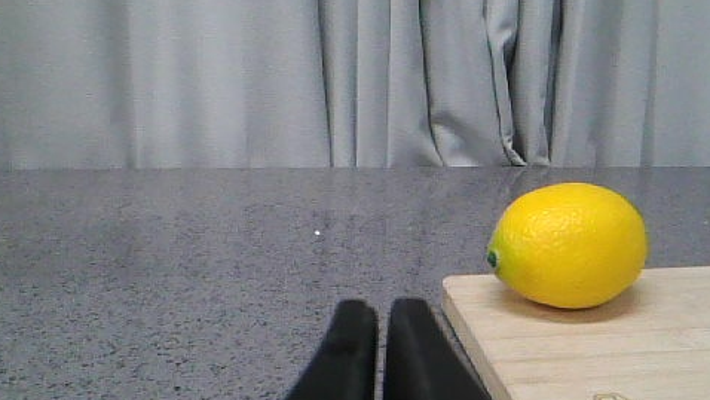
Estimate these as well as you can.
Is the lemon small enough across to fit a 16 cm opening?
Options: Yes | No
Yes
what depth is the lemon at
Options: 13.0 cm | 36.3 cm | 21.7 cm
36.3 cm
